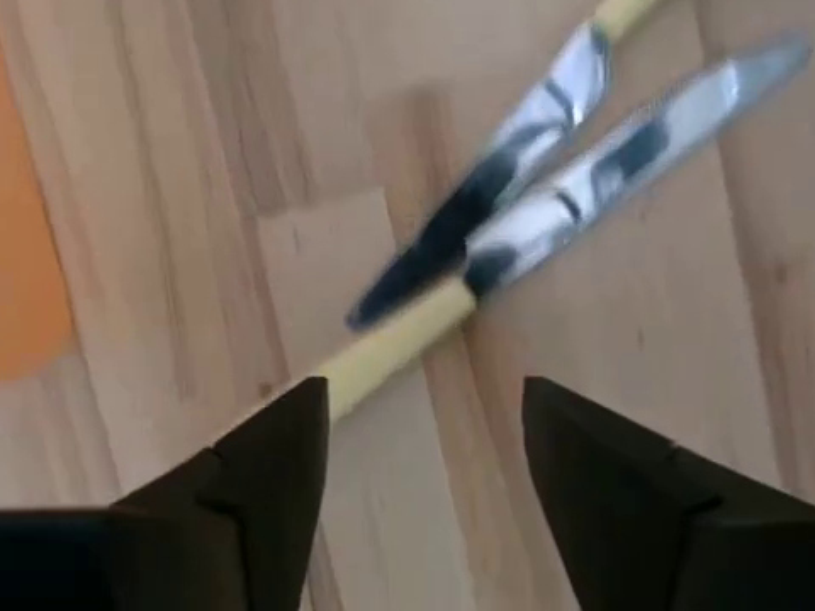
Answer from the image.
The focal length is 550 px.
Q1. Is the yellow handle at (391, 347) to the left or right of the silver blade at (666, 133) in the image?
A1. Left.

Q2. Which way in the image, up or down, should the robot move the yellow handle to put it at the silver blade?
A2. Up.

